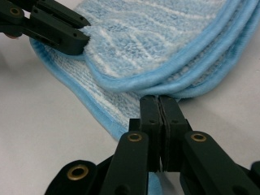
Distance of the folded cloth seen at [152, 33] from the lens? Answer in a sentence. In this image, the depth of the folded cloth seen at [152, 33] is roughly 10.9 cm.
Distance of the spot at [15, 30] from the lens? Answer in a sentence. In this image, the depth of the spot at [15, 30] is roughly 12.2 cm.
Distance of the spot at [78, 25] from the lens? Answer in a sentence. In this image, the depth of the spot at [78, 25] is roughly 14.3 cm.
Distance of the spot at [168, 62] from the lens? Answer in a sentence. In this image, the depth of the spot at [168, 62] is roughly 9.0 cm.
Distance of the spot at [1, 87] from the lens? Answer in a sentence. In this image, the depth of the spot at [1, 87] is roughly 18.2 cm.
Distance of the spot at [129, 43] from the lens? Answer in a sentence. In this image, the depth of the spot at [129, 43] is roughly 11.3 cm.
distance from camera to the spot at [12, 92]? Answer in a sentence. The spot at [12, 92] is at a depth of 17.4 cm.
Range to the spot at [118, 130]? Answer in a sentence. The spot at [118, 130] has a depth from the camera of 10.2 cm.
